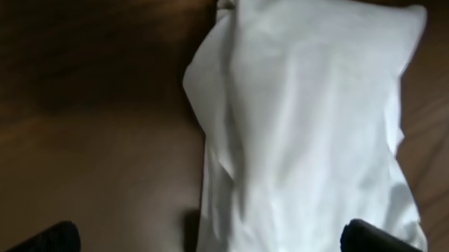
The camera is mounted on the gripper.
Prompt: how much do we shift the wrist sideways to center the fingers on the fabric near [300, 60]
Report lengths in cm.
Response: right: 5.6

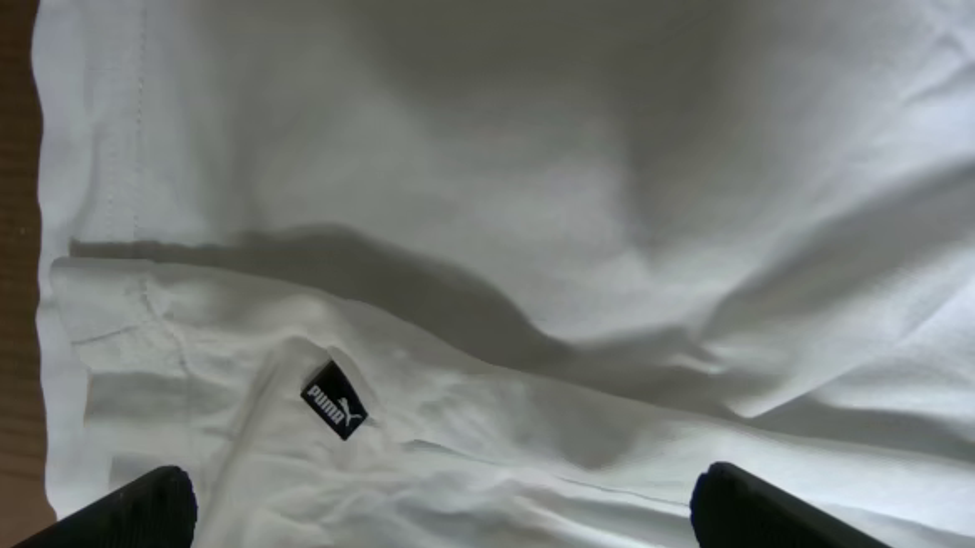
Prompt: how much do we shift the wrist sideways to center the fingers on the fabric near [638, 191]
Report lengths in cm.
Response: right: 4.6

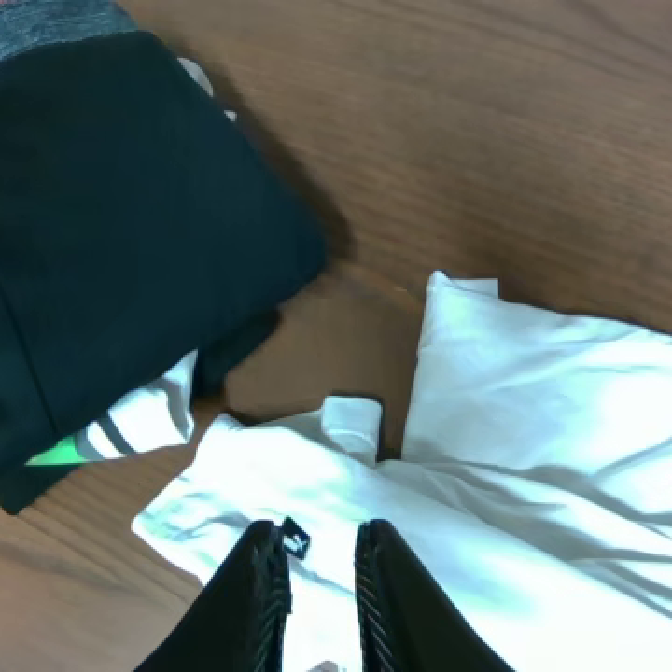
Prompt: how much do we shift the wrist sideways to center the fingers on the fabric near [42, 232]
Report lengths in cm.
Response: left: 10.8

